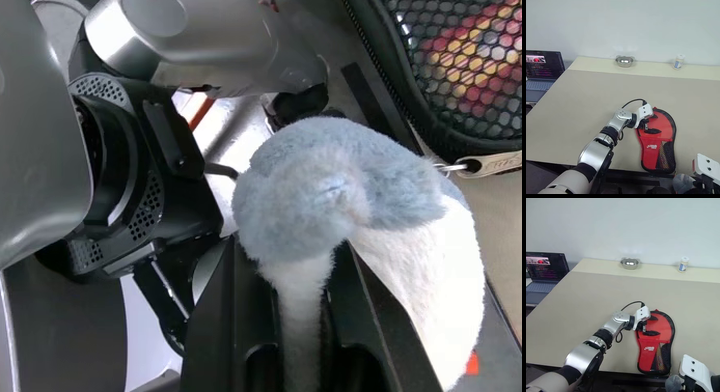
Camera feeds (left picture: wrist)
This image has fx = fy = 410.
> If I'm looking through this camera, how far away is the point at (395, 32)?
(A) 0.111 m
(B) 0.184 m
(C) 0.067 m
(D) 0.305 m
B
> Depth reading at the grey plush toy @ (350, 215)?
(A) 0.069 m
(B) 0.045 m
A
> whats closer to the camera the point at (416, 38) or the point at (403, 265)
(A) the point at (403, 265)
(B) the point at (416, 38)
A
